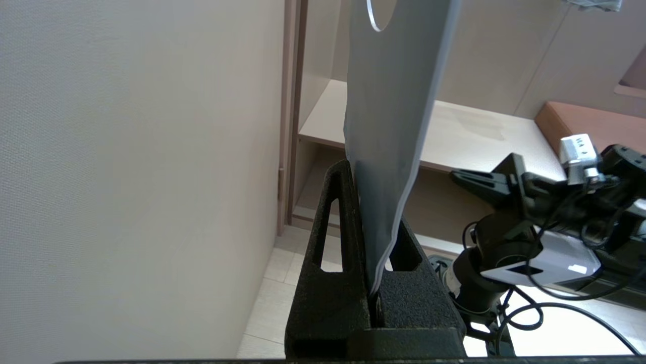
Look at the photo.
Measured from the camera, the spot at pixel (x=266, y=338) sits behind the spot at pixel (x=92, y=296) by 64.8 cm.
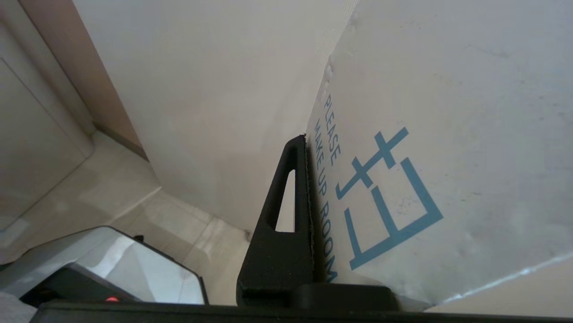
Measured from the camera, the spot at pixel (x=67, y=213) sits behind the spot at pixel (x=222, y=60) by 53.5 cm.
